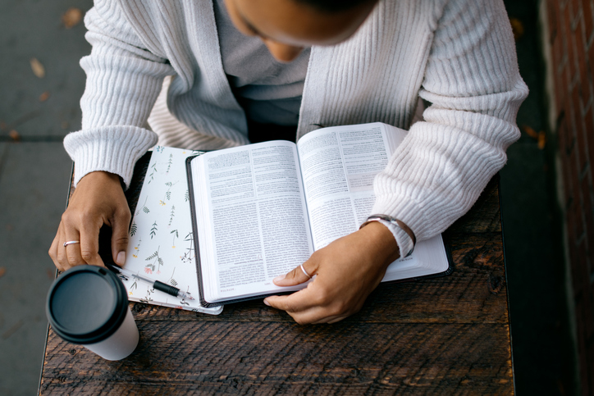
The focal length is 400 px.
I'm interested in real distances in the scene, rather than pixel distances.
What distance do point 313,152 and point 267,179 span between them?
11 cm

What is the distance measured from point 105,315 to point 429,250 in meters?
0.55

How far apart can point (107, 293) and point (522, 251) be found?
1536 mm

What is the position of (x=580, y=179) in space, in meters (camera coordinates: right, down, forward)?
(0.97, -0.06, 1.37)

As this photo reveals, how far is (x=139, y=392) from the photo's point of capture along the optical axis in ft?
2.17

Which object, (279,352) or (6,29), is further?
(6,29)

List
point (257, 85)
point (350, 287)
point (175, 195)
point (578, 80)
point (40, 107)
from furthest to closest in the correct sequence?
point (40, 107), point (578, 80), point (257, 85), point (175, 195), point (350, 287)

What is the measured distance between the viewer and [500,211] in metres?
0.78

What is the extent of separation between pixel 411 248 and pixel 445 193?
116 mm

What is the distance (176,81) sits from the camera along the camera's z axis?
942mm

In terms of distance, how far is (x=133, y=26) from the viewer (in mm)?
762

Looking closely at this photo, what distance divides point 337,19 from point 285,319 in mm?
502

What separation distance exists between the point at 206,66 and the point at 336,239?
0.47 metres

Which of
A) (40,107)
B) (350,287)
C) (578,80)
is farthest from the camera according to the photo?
(40,107)

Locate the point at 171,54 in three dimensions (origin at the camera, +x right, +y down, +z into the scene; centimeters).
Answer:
(-26, -30, 83)

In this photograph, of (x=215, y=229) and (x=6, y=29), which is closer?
(x=215, y=229)

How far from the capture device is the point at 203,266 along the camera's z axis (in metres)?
0.72

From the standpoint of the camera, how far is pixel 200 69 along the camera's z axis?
3.00 feet

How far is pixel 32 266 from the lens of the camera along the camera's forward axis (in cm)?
160

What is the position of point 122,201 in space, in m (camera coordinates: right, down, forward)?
(-0.34, 0.01, 0.77)

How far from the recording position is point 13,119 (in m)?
1.80

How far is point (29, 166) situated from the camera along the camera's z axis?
1.74m
